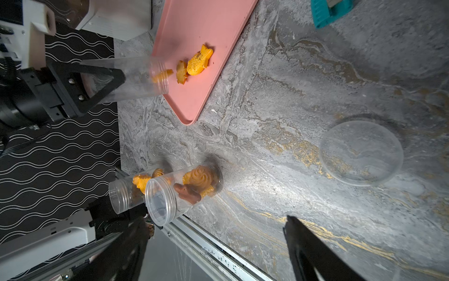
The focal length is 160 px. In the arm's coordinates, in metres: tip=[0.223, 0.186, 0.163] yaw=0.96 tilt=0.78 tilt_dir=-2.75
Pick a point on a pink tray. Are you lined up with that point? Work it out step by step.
Pink tray: at (197, 22)
Where the gripper would land if lowered vertically: (291, 170)
Gap right in the picture ≈ -0.175 m
Gap up in the picture ≈ 0.238 m
Picture right, in the arm's axes = (cos(yaw), sin(yaw)) = (cos(0.96), sin(0.96)) = (0.574, 0.819)
Picture up, in the arm's axes = (-sin(yaw), cos(yaw)) = (-0.819, 0.574)
Move = gap right * picture right + gap up * picture up = -0.175 * (0.574, 0.819) + 0.238 * (-0.819, 0.574) = (-0.295, -0.007) m
Goal = tip + move = (0.223, 0.186) + (-0.295, -0.007) = (-0.072, 0.179) m
Distance to move = sqrt((-0.295)^2 + (-0.007)^2) = 0.295 m
Lined up (within 0.02 m)? 0.295 >= 0.02, so no
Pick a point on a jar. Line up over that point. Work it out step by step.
Jar: at (181, 189)
Where the gripper would land if lowered vertically: (291, 170)
Gap right in the picture ≈ -0.133 m
Gap up in the picture ≈ -0.035 m
Picture right, in the arm's axes = (cos(yaw), sin(yaw)) = (cos(0.96), sin(0.96)) = (0.574, 0.819)
Picture up, in the arm's axes = (-sin(yaw), cos(yaw)) = (-0.819, 0.574)
Move = gap right * picture right + gap up * picture up = -0.133 * (0.574, 0.819) + (-0.035) * (-0.819, 0.574) = (-0.048, -0.129) m
Goal = tip + move = (0.223, 0.186) + (-0.048, -0.129) = (0.175, 0.057) m
Distance to move = sqrt((-0.048)^2 + (-0.129)^2) = 0.138 m
Lined up to begin with (within 0.02 m)? 0.138 >= 0.02, so no
